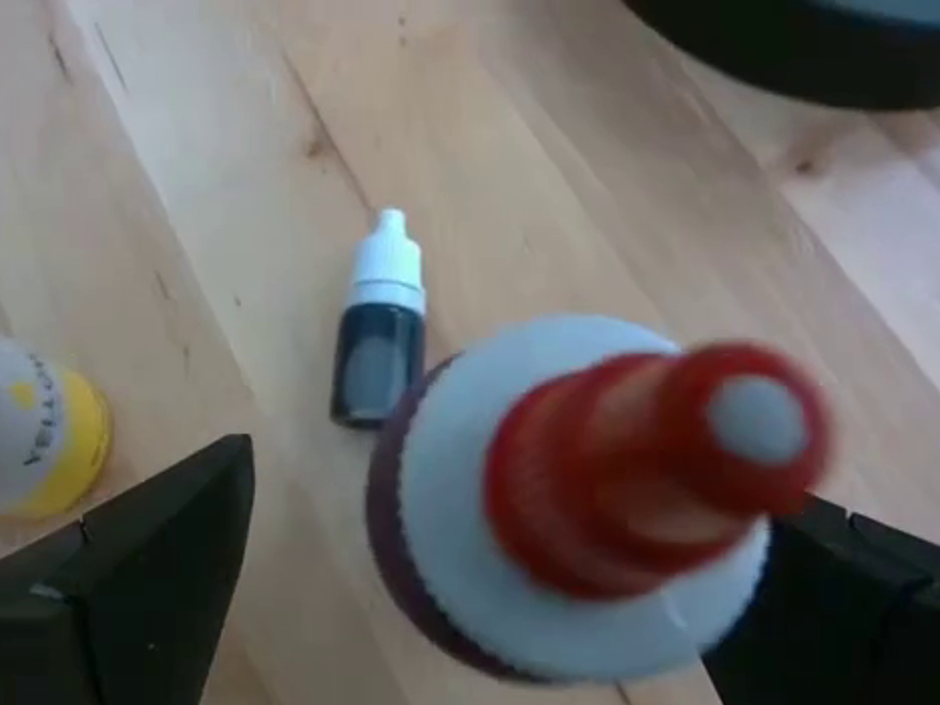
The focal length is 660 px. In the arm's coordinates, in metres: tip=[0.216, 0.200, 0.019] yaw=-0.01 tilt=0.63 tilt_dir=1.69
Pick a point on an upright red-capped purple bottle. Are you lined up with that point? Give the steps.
Upright red-capped purple bottle: pixel (593, 503)
Where the gripper would land if it went straight down: (462, 466)
Error right in the image ~ 0.008 m
Error up in the image ~ -0.009 m
Image right, in the arm's axes = (cos(yaw), sin(yaw)) = (cos(-0.01), sin(-0.01)) = (1.000, -0.010)
Image up, in the arm's axes = (-sin(yaw), cos(yaw)) = (0.010, 1.000)
Move = error right * image right + error up * image up = 0.008 * (1.000, -0.010) + (-0.009) * (0.010, 1.000) = (0.008, -0.009) m
Goal = tip + move = (0.216, 0.200) + (0.008, -0.009) = (0.224, 0.191) m
Length of the move = sqrt(0.008**2 + (-0.009)**2) = 0.012 m
Lined up (within 0.02 m)? 0.012 < 0.02, so yes
